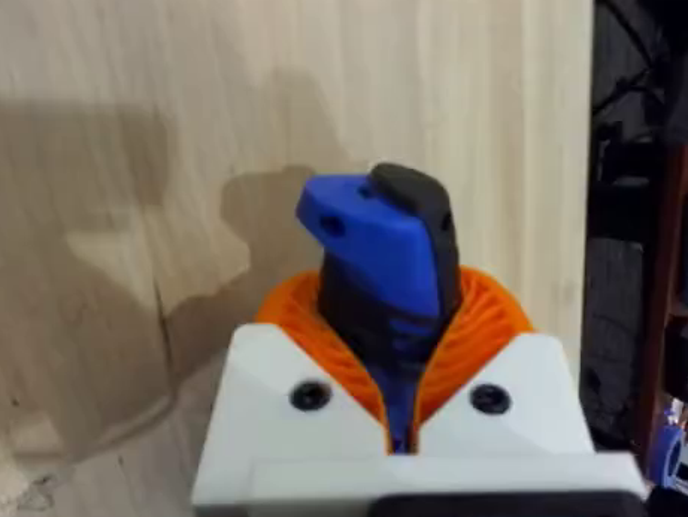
What depth does the camera see the blue screwdriver near column 378, row 251 at (inches)?
Answer:
~5.6 inches
So which is further, point column 249, row 280 or point column 39, row 169?
Answer:
Point column 249, row 280
Could you estimate how far point column 415, row 498 is from the camera (inches)?
Answer:
~3.7 inches
Who is nearer to the camera, point column 424, row 253 or point column 124, row 350?
Answer:
Point column 424, row 253
How far away from the viewer does point column 88, row 190 sit (inches)?
Answer:
~6.5 inches
What distance is there between the blue screwdriver near column 378, row 251 and point column 415, row 498 (inches)?
Answer:
~2.6 inches
Give an estimate of the distance between point column 249, row 280 and point column 124, row 350. I need it in inches.
Answer:
~1.9 inches
So how far away from us is point column 441, row 499 in this picture (inches)?
Answer:
~3.7 inches
